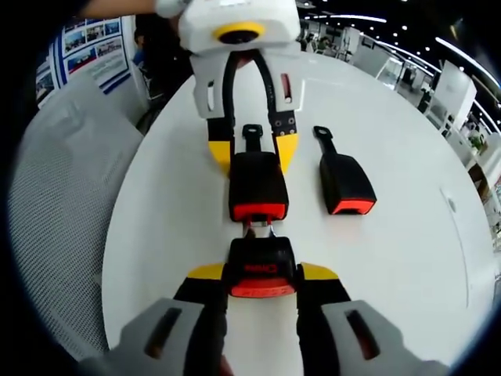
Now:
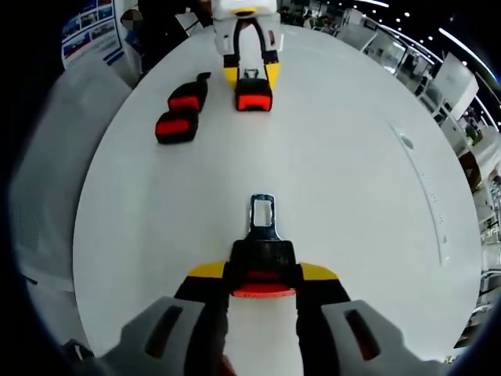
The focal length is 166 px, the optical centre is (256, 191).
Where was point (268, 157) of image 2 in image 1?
[375, 286]
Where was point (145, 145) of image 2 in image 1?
hidden
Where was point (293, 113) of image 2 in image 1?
[384, 209]
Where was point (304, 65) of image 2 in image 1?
[358, 115]
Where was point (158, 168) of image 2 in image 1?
[242, 322]
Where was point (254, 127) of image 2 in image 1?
[356, 243]
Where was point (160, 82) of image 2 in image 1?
[186, 131]
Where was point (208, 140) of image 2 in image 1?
hidden
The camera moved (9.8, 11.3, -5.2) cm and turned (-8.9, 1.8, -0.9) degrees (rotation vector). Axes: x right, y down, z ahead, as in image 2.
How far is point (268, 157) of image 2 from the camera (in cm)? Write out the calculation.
Match in image 1: (375, 286)
Lens distortion: too large to triangulate
Depth by eye ≈ 17.9 cm
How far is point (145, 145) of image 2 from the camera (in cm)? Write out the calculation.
Match in image 1: hidden, so can't triangulate
Depth by eye ≈ 18.3 cm
